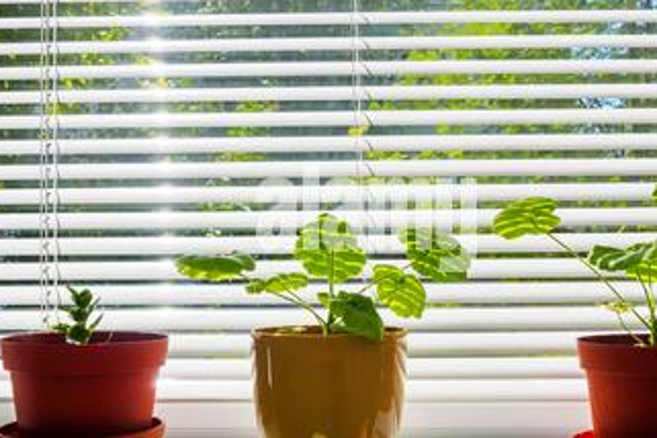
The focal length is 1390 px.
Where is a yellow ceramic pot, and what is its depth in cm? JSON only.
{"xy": [328, 402], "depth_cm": 101.8}
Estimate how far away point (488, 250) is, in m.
1.158
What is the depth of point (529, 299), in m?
1.149
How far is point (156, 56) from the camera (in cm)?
117.9
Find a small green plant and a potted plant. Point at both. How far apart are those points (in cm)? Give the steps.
Small green plant: pixel (342, 269), depth: about 107.0 cm
Potted plant: pixel (336, 353), depth: about 101.7 cm
Gap across the image: about 6.0 cm
Depth gap = 107.0 - 101.7 = 5.3 cm
Straight-line distance = sqrt(gap across the image^2 + depth gap^2) = sqrt(6.0^2 + 5.3^2) = 8.0 cm
